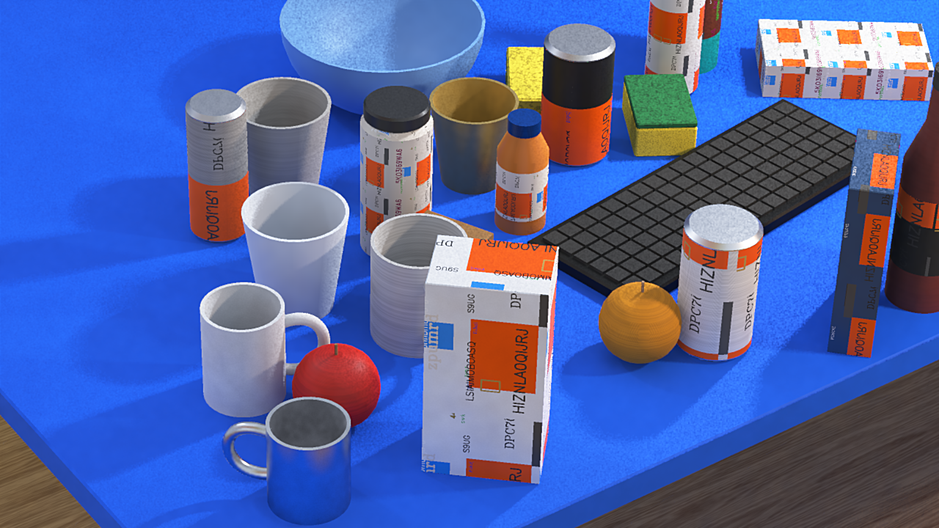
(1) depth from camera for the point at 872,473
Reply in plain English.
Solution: Seen from the camera, the point at 872,473 lies at a depth of 10.7 feet.
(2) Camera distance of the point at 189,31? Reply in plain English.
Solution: The z-distance from the camera to the point at 189,31 is 8.7 feet.
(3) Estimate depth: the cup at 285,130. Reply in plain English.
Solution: The camera is separated from the cup at 285,130 by 7.6 feet.
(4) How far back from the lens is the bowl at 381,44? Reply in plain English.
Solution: The bowl at 381,44 is at a depth of 8.5 feet.
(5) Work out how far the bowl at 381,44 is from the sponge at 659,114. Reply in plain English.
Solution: The straight-line distance between the bowl at 381,44 and the sponge at 659,114 is 1.0 feet.
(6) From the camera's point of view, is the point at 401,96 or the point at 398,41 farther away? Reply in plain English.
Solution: Of the point at 398,41 and the point at 401,96, the more remote from the camera is the point at 398,41.
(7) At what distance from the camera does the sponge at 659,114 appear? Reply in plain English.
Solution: In this image, the depth of the sponge at 659,114 is roughly 8.1 feet.
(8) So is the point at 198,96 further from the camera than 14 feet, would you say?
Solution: No.
